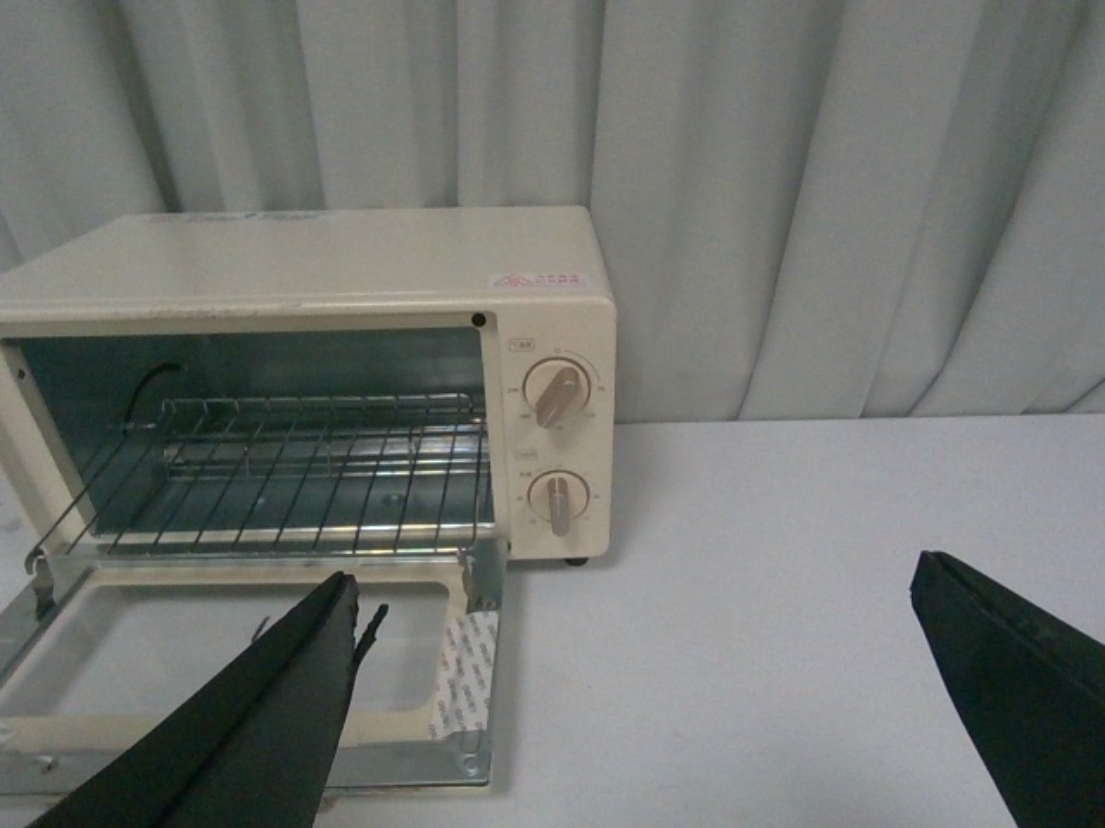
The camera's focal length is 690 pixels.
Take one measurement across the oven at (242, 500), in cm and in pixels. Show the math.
Physical size ≈ 34.8 cm
Edge pixels: (21, 502), (608, 499)
Apparent size = sqrt((608 - 21)^2 + (502 - 499)^2) = 587 px
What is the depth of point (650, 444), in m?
0.617
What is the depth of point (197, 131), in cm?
50.8
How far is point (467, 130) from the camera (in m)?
0.488
